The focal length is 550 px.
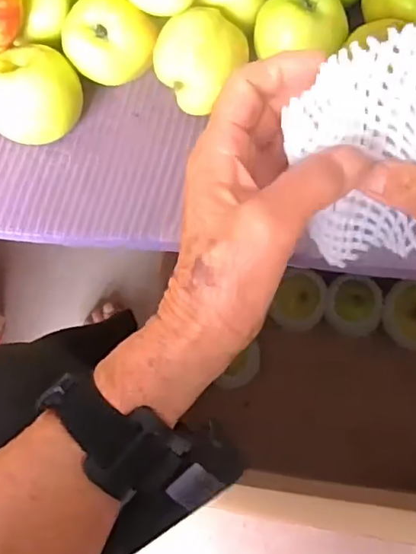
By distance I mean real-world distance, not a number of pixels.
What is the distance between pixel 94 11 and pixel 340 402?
0.605 metres

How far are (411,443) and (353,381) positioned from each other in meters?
0.113

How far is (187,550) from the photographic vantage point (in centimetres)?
69.4

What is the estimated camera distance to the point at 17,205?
38.4 centimetres

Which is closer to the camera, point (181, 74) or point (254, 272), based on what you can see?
point (254, 272)

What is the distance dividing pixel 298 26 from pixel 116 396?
0.260m

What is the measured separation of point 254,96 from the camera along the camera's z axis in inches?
9.65

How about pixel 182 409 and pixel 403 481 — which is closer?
pixel 182 409

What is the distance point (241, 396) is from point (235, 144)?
55.7 cm

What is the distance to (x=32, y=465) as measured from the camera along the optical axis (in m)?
0.239

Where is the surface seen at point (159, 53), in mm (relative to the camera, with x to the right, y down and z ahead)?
(-32, -149, 357)

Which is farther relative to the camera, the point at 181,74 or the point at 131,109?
the point at 131,109

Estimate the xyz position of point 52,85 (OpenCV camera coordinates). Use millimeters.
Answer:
(-100, -123, 346)

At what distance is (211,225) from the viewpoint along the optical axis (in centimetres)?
22.3

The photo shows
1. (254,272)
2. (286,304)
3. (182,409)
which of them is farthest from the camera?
(286,304)

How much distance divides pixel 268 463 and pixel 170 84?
1.881ft

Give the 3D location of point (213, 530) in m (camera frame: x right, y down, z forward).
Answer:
(0.008, 0.312, 0.703)

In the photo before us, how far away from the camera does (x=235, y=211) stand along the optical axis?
216mm

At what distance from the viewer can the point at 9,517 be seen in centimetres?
23.4

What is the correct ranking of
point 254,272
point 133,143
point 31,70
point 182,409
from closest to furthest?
point 254,272
point 182,409
point 31,70
point 133,143

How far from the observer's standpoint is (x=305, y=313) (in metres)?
0.723

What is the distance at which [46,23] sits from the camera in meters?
0.384

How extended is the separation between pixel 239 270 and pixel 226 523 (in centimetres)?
57.7
